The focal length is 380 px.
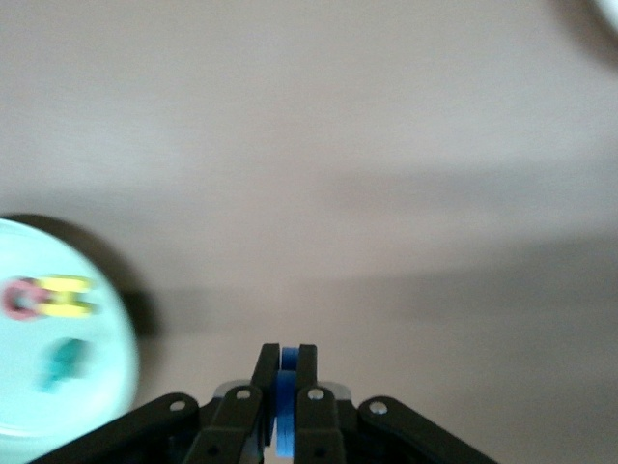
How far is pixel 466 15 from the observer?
0.260 metres

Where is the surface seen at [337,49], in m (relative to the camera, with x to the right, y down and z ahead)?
(0.018, -0.131, 0.262)

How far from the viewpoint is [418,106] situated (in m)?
0.271

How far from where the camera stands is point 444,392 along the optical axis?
0.312 meters

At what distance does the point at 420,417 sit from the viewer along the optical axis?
0.106 m

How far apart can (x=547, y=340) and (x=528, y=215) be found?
108 millimetres

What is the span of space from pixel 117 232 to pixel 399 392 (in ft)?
0.848

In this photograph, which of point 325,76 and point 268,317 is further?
point 268,317

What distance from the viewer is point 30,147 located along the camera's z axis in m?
0.268

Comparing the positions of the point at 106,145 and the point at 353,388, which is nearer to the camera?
the point at 106,145

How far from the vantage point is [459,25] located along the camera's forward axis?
0.858 feet

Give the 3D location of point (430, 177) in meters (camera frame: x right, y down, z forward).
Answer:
(0.088, -0.044, 0.280)

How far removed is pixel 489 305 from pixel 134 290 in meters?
0.280

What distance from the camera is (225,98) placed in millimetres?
266

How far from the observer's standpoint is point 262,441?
119 millimetres

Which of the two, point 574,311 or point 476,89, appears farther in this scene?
point 574,311

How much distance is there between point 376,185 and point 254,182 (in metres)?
0.090

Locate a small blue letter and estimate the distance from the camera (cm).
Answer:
[287, 387], 12.9 cm
